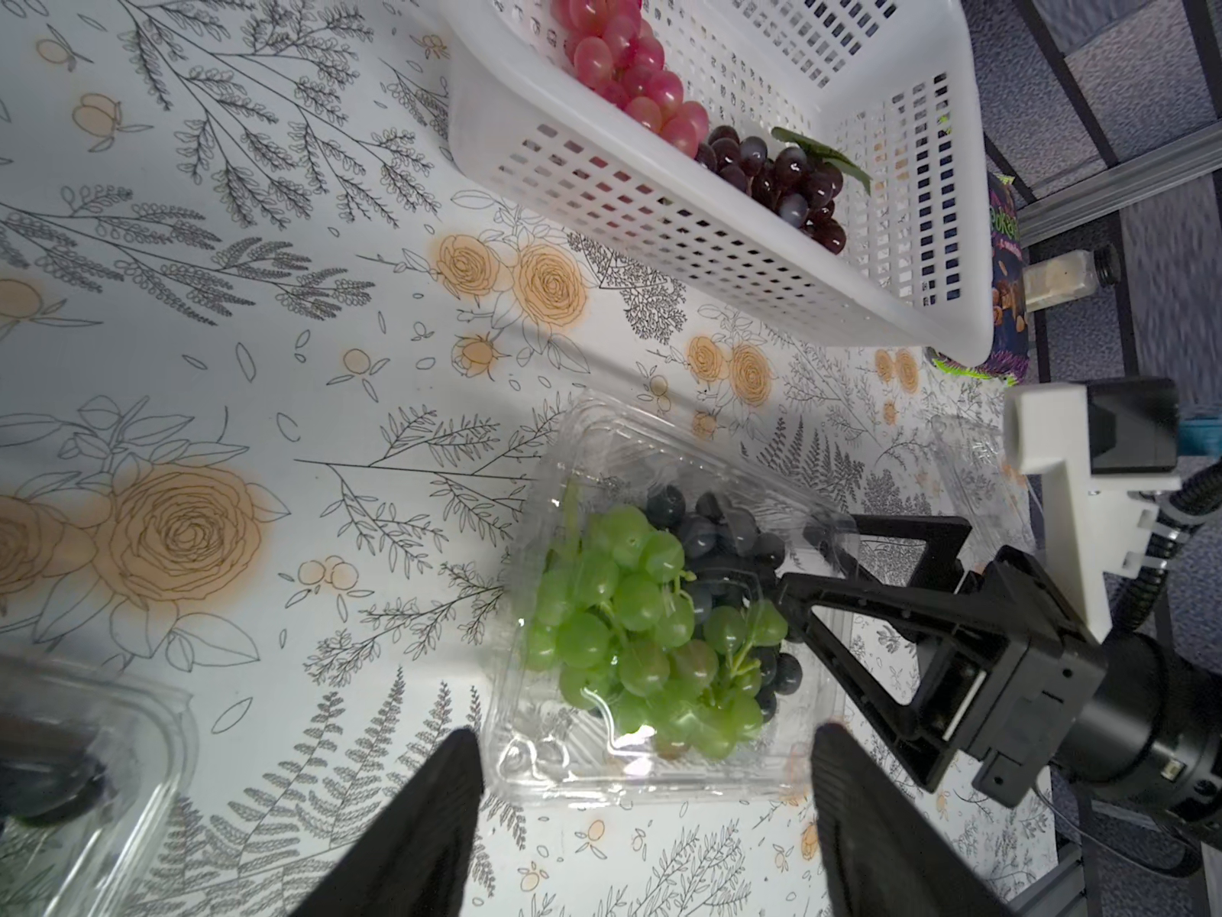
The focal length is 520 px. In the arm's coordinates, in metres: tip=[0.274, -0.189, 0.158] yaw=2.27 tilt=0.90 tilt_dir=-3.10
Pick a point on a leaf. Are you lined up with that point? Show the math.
Leaf: pixel (268, 504)
Going straight down, the gripper lands at: (423, 649)
Gap right in the image: about -0.056 m
Gap up in the image: about 0.050 m
Image right, in the arm's axes = (cos(yaw), sin(yaw)) = (cos(2.27), sin(2.27)) = (-0.644, 0.765)
Image up, in the arm's axes = (-sin(yaw), cos(yaw)) = (-0.765, -0.644)
Move = gap right * image right + gap up * image up = -0.056 * (-0.644, 0.765) + 0.050 * (-0.765, -0.644) = (-0.002, -0.075) m
New position = tip + move = (0.274, -0.189) + (-0.002, -0.075) = (0.272, -0.264) m
Length of the move = sqrt((-0.002)^2 + (-0.075)^2) = 0.075 m
Lined up (within 0.02 m)? 0.075 >= 0.02, so no
